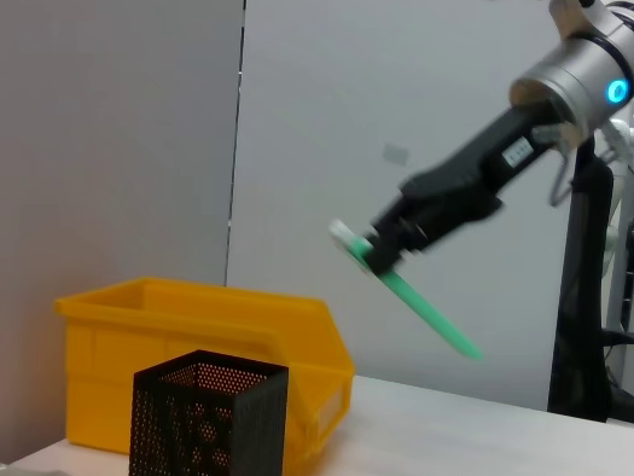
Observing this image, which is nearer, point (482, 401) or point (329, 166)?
point (482, 401)

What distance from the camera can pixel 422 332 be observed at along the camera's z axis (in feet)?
2.872

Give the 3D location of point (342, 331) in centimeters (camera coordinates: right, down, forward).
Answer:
(3.1, 11.5, 89.8)

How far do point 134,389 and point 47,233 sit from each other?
23.1 cm

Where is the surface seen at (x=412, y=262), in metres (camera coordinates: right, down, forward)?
(0.113, 0.029, 0.870)

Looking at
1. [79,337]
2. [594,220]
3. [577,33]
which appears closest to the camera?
[577,33]

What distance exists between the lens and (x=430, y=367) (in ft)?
2.883

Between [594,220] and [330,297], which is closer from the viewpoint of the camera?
[330,297]

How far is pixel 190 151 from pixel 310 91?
0.551ft

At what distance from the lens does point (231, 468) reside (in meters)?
0.422

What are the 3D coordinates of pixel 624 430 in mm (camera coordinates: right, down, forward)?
(306, 191, 736)

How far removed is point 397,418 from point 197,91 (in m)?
0.408

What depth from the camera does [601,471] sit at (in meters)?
0.629

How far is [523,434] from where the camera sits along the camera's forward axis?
705 millimetres

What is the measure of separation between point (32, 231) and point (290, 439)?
0.269 m

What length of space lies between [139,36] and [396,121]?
1.009 ft

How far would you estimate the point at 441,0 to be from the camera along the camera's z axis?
83.1cm

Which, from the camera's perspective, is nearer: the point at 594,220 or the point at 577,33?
the point at 577,33

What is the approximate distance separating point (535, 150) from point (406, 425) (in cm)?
32.4

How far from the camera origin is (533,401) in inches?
33.82

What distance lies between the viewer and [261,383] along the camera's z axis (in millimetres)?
442

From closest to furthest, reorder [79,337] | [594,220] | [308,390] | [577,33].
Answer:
[577,33] → [79,337] → [308,390] → [594,220]

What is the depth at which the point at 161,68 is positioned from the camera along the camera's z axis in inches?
29.29
